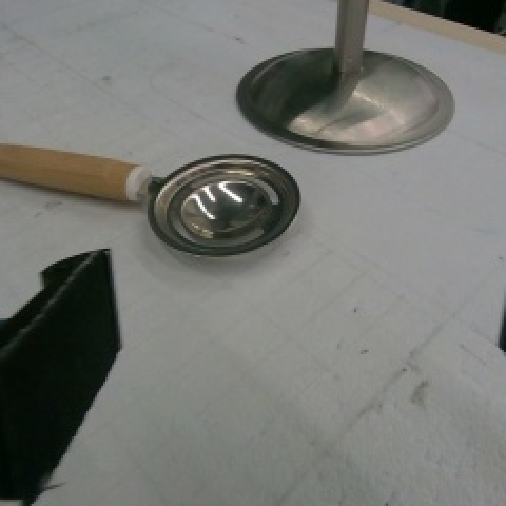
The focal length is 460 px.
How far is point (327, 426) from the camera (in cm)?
15.2
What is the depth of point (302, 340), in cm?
17.7
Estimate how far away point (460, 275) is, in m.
0.197
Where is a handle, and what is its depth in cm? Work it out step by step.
Position in the image: (85, 173)
Edge pixels: (47, 186), (53, 150)
Size in the image = √((53 − 47)² + (186 − 150)²) = 36 px
Physical size ≈ 1.9 cm
Distance from the camera = focal length × physical size / size in the image = 460 × 1.9 / 36 = 24.3 cm
